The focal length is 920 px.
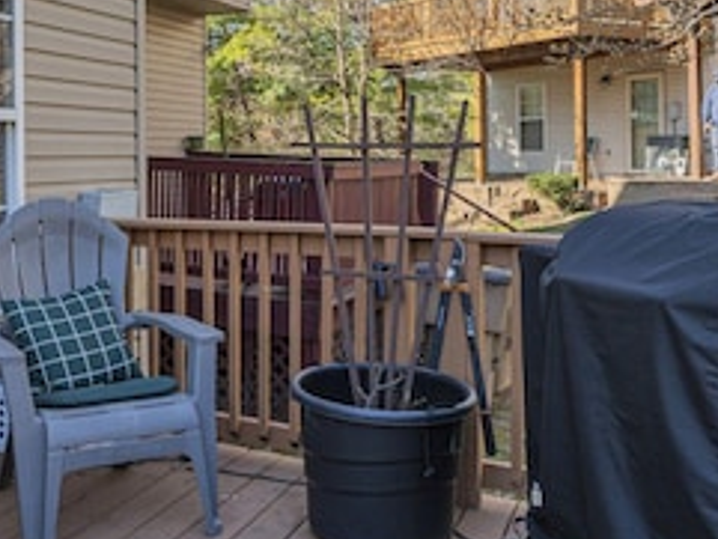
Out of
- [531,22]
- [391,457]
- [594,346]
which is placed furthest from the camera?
[531,22]

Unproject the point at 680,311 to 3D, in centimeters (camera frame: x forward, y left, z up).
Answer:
(206, -63, -8)

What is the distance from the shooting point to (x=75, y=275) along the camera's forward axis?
3456 millimetres

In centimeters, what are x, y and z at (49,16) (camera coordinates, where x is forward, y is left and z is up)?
(411, 146, 119)

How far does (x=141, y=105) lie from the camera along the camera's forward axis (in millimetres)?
5070

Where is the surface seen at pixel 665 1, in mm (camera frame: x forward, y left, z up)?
(6336, -1915, 1743)

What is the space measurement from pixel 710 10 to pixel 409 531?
4401 millimetres

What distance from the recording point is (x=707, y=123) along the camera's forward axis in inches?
492

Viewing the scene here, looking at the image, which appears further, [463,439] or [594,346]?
[463,439]

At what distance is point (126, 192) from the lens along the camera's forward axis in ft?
16.1

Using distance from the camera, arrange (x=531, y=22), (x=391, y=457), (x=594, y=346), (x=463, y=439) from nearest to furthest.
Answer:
(x=594, y=346) → (x=391, y=457) → (x=463, y=439) → (x=531, y=22)

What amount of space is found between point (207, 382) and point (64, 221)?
940 mm

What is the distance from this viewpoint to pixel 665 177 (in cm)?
1351

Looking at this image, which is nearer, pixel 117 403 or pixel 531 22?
pixel 117 403

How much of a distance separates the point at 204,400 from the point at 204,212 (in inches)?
185

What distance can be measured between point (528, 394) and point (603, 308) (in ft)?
2.16

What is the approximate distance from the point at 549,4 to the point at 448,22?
1.65m

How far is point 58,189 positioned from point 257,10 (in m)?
13.6

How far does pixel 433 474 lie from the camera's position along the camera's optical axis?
2905 mm

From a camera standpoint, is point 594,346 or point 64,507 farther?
point 64,507

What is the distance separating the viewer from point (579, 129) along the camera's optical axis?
14.1 meters

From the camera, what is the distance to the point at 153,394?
9.79 ft

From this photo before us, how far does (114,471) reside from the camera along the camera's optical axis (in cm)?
357
